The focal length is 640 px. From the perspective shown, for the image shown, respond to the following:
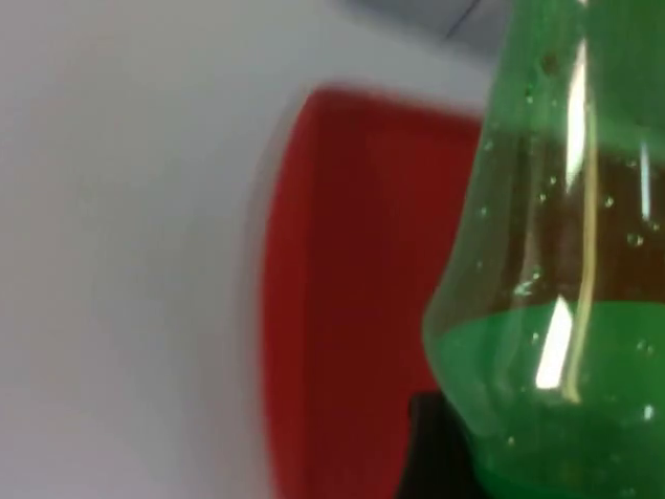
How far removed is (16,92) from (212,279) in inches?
5.28

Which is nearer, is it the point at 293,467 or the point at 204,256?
the point at 293,467

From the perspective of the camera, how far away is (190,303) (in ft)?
1.07

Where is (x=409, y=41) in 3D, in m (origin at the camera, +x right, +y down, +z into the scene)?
(0.052, -0.140, 0.439)

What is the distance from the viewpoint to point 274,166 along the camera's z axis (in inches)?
14.55

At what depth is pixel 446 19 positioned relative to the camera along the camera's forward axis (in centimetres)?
46.0

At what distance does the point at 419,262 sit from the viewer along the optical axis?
383mm

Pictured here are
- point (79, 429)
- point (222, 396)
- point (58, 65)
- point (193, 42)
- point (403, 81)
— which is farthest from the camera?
point (403, 81)

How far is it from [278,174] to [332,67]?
0.326ft

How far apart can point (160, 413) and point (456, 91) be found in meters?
0.28

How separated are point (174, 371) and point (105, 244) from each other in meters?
0.07

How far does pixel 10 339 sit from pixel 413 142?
0.828ft

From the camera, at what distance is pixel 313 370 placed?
32.5 cm

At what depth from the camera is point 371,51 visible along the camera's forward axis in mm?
422

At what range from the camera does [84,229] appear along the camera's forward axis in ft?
1.05

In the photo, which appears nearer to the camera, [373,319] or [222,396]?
[222,396]

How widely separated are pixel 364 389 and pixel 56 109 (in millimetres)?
215

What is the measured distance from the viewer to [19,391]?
287 mm

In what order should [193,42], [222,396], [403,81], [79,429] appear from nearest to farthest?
[79,429]
[222,396]
[193,42]
[403,81]

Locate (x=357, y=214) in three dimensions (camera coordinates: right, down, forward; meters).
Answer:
(0.015, -0.021, 0.376)

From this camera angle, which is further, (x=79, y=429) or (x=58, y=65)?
(x=58, y=65)

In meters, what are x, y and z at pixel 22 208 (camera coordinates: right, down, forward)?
(-0.148, -0.020, 0.312)

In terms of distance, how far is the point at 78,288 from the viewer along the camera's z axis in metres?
0.31
